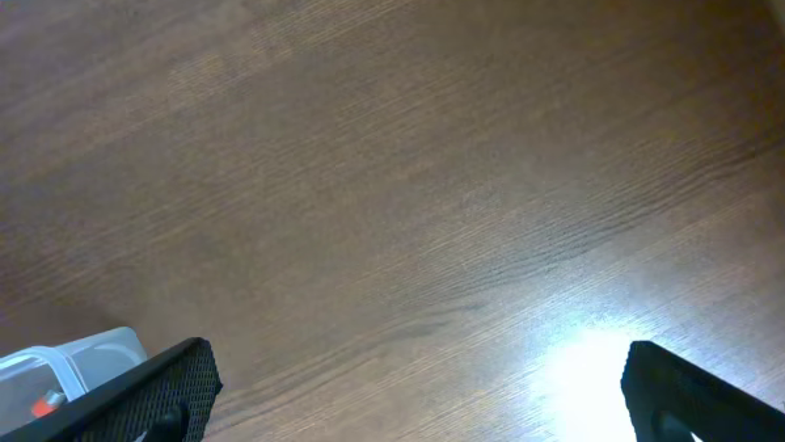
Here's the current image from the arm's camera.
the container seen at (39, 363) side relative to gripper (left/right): Left
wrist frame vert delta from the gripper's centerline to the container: 13.3 cm down
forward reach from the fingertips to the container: 12.9 cm
